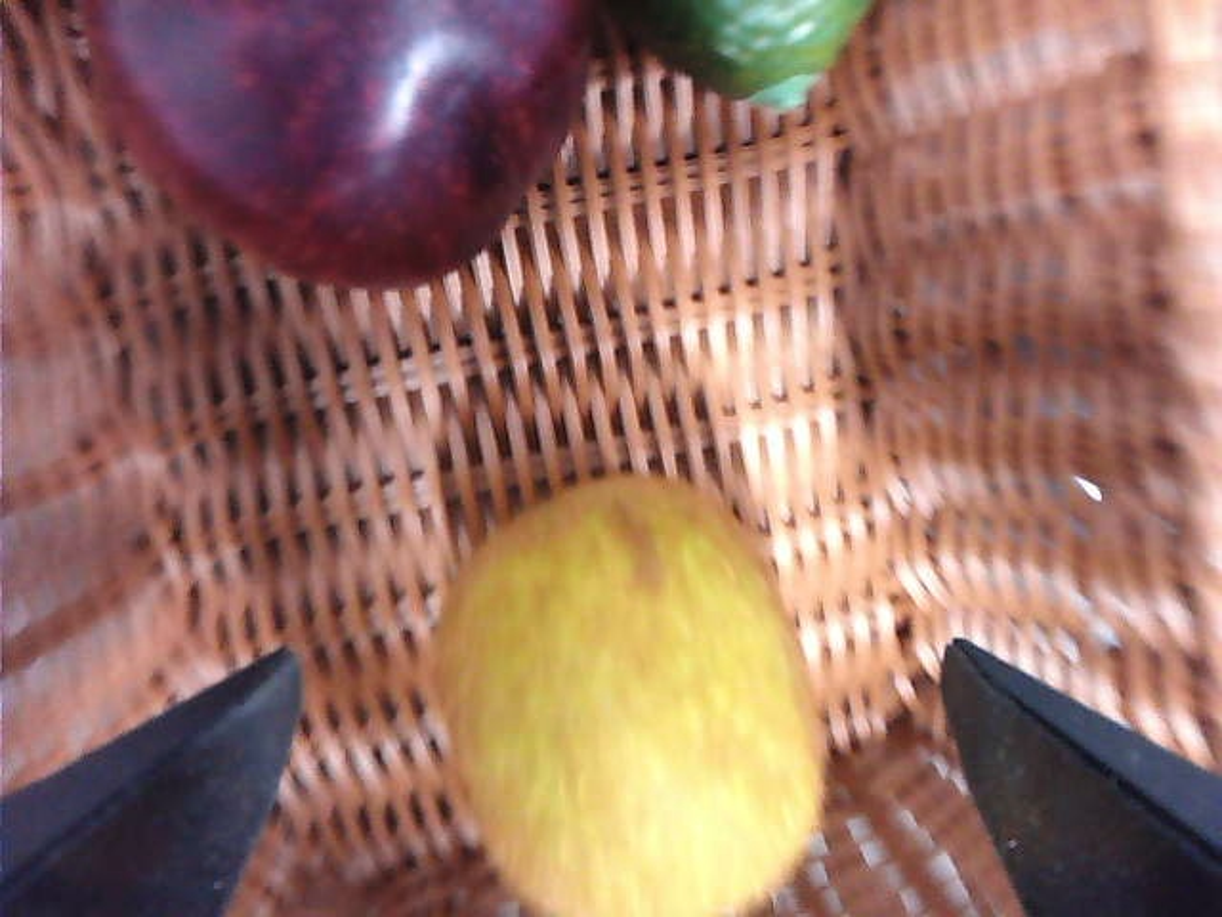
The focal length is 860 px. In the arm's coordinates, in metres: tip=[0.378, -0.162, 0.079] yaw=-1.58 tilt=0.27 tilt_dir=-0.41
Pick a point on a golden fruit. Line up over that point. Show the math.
Golden fruit: at (631, 698)
Where the gripper would land: (632, 667)
Error right in the picture ≈ -0.001 m
Error up in the picture ≈ -0.003 m
Picture right, in the arm's axes = (cos(yaw), sin(yaw)) = (cos(-1.58), sin(-1.58)) = (-0.009, -1.000)
Picture up, in the arm's axes = (-sin(yaw), cos(yaw)) = (1.000, -0.009)
Move = error right · picture right + error up · picture up = -0.001 · (-0.009, -1.000) + (-0.003) · (1.000, -0.009) = (-0.003, 0.001) m
Goal = tip + move = (0.378, -0.162) + (-0.003, 0.001) = (0.375, -0.161) m
Distance to move = √((-0.003)² + 0.001²) = 0.003 m
Lined up before the move (within 0.02 m)? 0.003 < 0.02, so yes
